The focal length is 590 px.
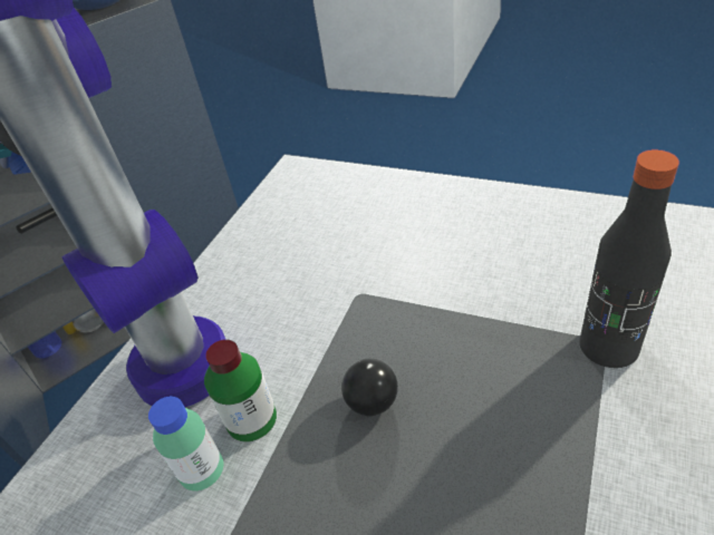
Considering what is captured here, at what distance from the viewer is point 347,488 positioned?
0.545 meters

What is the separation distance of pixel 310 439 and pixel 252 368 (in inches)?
3.85

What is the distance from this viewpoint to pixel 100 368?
1622mm

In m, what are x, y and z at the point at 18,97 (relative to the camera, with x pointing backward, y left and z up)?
(-0.416, 0.239, 0.120)

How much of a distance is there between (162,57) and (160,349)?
3.190ft

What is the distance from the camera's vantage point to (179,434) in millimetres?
512

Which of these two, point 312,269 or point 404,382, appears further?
point 312,269

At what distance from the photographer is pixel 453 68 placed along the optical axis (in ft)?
7.819

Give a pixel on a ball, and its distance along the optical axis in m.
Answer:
(369, 387), 0.562 m

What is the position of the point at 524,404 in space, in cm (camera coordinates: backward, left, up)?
(-58.7, -16.7, -13.6)

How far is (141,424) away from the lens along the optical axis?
627 mm

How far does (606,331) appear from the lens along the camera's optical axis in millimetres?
574

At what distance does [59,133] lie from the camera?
0.440 metres

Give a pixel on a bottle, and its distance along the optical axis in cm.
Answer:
(630, 266), 51.2 cm

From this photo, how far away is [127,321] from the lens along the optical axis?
1.793 feet

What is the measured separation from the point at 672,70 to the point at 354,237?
2203 millimetres

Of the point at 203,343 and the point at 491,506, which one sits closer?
the point at 491,506

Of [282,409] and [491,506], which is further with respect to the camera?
[282,409]

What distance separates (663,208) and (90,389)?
61.2 centimetres
